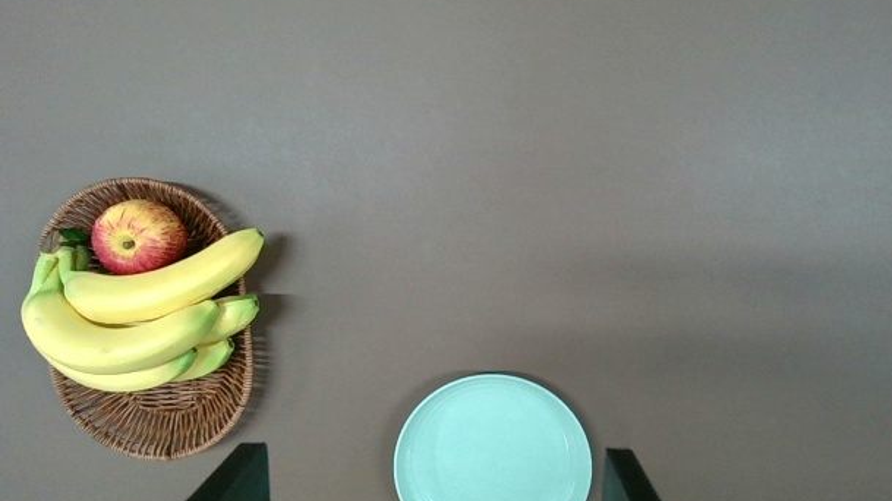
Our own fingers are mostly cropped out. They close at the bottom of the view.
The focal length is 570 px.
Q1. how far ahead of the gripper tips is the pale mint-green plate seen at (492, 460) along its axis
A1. Looks like 16 inches.

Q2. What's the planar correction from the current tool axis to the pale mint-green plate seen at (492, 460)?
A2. It's 1 inch right and 7 inches down in the gripper's frame.

